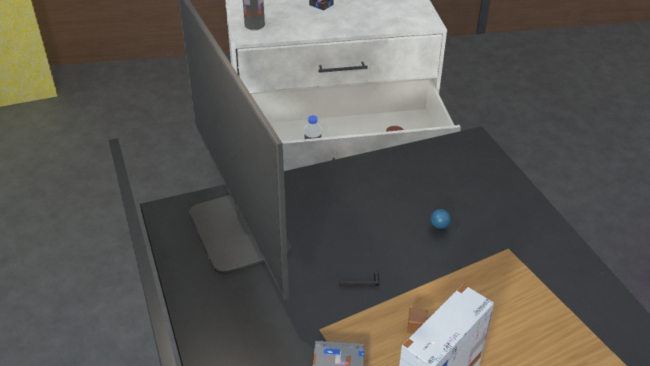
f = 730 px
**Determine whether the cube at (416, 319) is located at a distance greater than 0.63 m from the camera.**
Yes

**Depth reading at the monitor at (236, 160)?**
Roughly 1.41 m

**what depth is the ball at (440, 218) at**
Roughly 1.57 m

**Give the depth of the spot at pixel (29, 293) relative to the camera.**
Roughly 2.63 m

